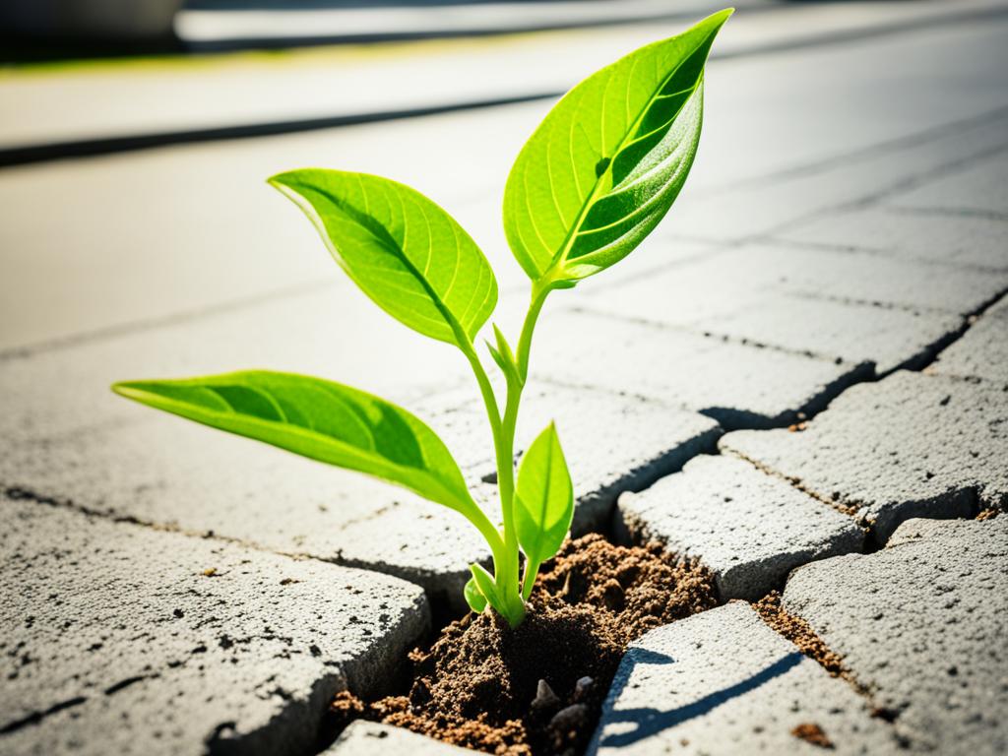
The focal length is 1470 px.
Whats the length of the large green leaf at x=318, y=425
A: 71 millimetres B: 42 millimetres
A: 71 millimetres
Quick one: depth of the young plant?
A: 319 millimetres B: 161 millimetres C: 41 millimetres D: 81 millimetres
A: 319 millimetres
